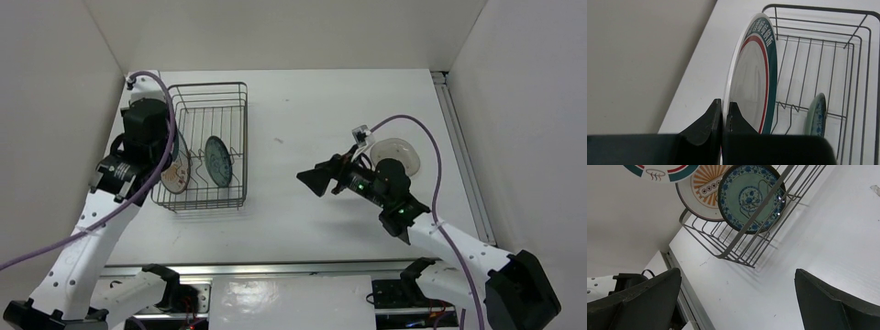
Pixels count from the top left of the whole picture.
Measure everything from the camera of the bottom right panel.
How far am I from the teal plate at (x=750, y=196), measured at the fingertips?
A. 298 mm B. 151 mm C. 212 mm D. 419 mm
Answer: A
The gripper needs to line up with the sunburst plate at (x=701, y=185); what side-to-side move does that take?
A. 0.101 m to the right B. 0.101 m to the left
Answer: B
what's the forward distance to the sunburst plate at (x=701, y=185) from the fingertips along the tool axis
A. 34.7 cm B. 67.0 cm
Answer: A
